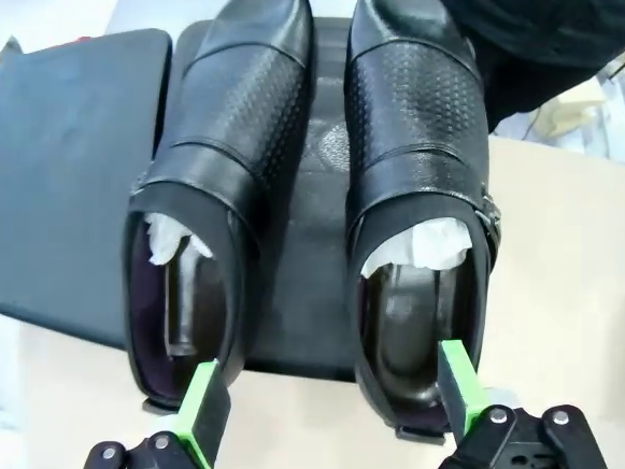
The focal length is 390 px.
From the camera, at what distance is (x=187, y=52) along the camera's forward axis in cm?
25.1

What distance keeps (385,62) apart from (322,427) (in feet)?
0.967

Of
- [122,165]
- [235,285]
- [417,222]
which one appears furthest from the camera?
[122,165]

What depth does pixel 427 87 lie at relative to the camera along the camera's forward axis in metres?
0.182

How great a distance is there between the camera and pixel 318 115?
0.827ft

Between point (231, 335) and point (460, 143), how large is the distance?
0.466 ft

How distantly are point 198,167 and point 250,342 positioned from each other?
0.103 metres

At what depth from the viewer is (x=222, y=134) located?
7.18 inches

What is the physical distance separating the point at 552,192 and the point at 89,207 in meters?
0.412

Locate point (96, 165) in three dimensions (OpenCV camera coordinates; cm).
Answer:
(-16.9, -5.5, 27.1)

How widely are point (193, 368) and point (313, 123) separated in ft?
0.574

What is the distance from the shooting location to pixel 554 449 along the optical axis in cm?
7.4

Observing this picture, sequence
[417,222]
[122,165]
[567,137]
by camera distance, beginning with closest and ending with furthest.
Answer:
[417,222], [122,165], [567,137]

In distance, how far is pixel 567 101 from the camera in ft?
3.396

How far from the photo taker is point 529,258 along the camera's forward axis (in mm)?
323

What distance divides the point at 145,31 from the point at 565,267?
0.417 meters

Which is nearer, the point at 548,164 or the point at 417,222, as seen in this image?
the point at 417,222

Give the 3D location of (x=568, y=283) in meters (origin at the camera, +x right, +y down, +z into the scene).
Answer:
(0.244, 0.045, 0.315)

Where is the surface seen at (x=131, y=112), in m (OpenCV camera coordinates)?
(-0.135, -0.092, 0.262)

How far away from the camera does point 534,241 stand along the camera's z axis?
0.325m

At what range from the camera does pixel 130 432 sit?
336mm

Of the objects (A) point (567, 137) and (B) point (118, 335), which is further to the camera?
(A) point (567, 137)
